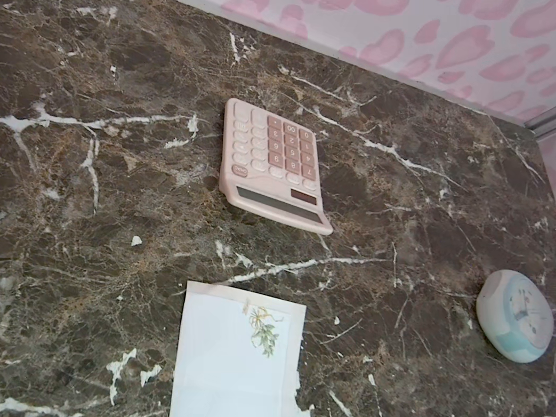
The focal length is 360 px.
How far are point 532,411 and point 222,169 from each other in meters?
0.50

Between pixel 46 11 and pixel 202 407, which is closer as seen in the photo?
pixel 202 407

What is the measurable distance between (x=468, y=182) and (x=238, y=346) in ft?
1.54

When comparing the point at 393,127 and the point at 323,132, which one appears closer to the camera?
the point at 323,132

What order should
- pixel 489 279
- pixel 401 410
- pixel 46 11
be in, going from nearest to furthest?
1. pixel 46 11
2. pixel 401 410
3. pixel 489 279

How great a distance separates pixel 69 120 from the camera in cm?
30.9

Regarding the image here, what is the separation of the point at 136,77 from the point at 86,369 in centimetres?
27.6

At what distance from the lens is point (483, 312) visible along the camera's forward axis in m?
0.53

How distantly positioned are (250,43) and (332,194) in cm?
20.7

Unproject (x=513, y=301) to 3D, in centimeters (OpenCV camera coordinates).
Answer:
(28.2, 11.2, 52.3)

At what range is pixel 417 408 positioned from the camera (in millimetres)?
425

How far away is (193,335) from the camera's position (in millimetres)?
305

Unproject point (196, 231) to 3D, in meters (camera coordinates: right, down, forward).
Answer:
(-0.082, 0.021, 0.346)

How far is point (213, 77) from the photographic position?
1.404 ft

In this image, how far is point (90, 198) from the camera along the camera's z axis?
0.969ft

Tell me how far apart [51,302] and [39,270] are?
26 mm

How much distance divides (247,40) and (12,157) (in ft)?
1.04

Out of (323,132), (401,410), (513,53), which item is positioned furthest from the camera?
(513,53)

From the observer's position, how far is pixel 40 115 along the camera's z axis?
295 mm

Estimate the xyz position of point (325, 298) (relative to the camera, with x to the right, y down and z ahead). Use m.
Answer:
(0.048, 0.094, 0.408)

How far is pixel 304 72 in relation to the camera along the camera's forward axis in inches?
20.43

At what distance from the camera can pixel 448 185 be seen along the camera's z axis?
605 mm

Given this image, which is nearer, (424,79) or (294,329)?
(294,329)
